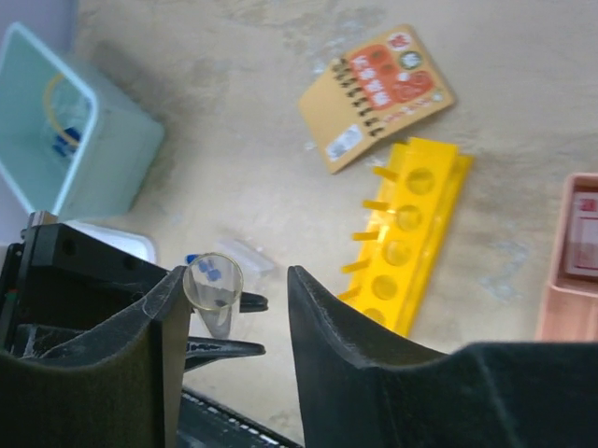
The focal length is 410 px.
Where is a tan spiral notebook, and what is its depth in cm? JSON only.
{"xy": [380, 89], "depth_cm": 41.7}
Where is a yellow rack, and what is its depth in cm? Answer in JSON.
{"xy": [424, 173], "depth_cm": 33.8}
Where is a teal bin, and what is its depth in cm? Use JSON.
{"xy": [69, 137], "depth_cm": 71.8}
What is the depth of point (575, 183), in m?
0.296
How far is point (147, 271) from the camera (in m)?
0.213
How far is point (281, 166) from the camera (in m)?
0.516
